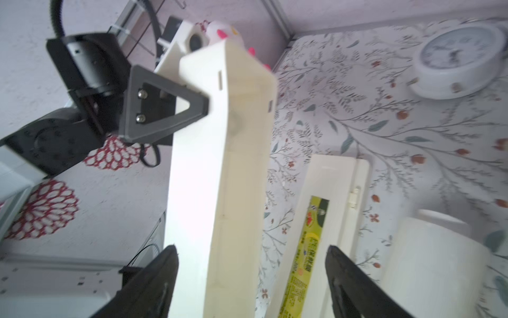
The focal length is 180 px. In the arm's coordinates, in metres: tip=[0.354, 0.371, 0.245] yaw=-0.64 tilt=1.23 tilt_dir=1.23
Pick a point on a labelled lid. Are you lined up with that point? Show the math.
Labelled lid: pixel (330, 192)
Going straight down, the gripper lands at: (363, 285)
Offset right in the image ~ -0.001 m
Offset up in the image ~ 0.108 m
Image right, in the arm's axes = (cos(yaw), sin(yaw)) = (cos(-0.64), sin(-0.64)) = (0.802, -0.597)
Image up, in the arm's axes = (-sin(yaw), cos(yaw)) = (0.597, 0.802)
Move = offset right * image right + offset up * image up = -0.001 * (0.802, -0.597) + 0.108 * (0.597, 0.802) = (0.064, 0.087) m
New position = tip + move = (0.354, 0.371) + (0.064, 0.087) = (0.418, 0.458) m
Distance to move = sqrt(0.064**2 + 0.087**2) = 0.108 m
Lined up (within 0.02 m)? 0.108 >= 0.02, so no
